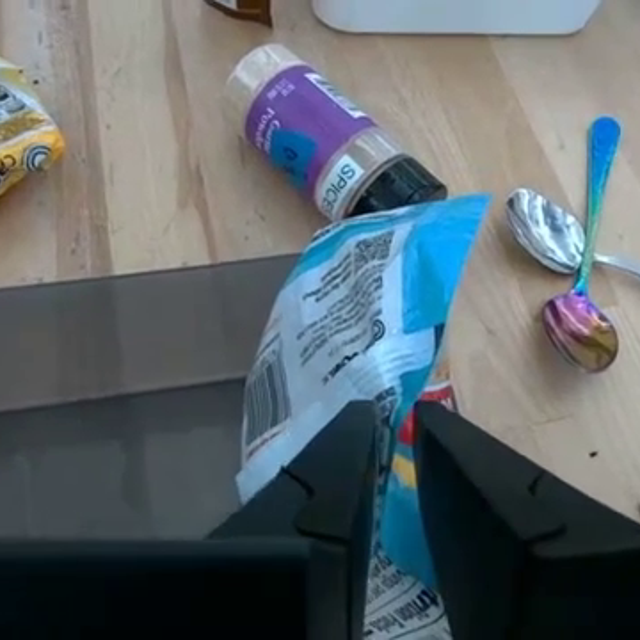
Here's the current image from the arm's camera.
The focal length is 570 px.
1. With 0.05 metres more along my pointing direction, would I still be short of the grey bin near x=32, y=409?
yes
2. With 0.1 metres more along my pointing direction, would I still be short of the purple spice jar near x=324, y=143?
yes
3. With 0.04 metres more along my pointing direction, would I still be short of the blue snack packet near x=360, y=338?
no
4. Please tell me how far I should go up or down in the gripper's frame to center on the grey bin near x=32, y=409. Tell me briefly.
Shift 0.057 metres down.
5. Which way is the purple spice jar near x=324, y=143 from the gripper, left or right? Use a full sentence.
Relative to my fingers, the purple spice jar near x=324, y=143 is on my left.
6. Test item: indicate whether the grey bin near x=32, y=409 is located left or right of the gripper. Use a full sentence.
To grasp the grey bin near x=32, y=409, the jaws have to slide left.
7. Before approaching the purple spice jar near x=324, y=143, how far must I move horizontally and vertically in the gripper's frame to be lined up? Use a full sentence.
The gripper should go 0.015 metres to the left and 0.042 metres up.
